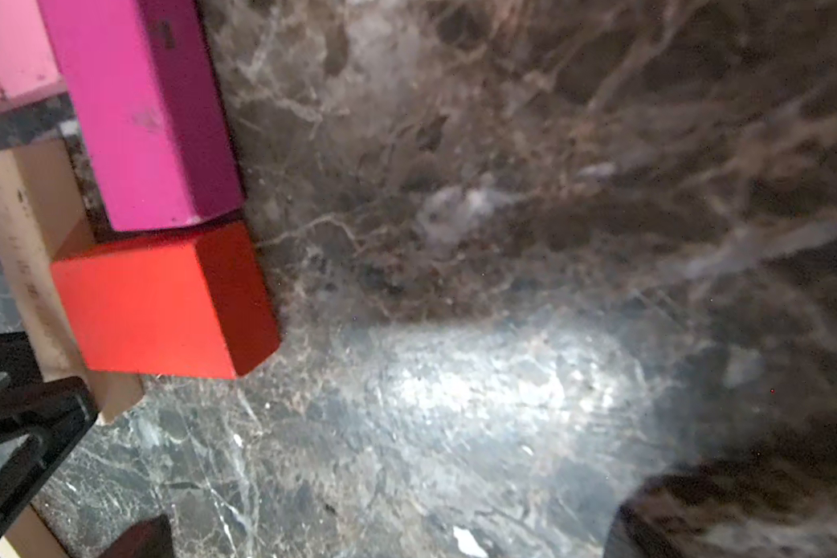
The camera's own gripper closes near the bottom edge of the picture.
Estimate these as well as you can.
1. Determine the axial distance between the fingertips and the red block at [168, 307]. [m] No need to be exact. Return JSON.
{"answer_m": 0.04}
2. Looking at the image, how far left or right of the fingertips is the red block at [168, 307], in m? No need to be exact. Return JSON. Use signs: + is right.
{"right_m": -0.05}
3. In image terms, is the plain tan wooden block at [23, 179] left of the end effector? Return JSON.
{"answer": true}
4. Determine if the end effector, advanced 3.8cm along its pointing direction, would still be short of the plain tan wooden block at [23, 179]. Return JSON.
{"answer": true}
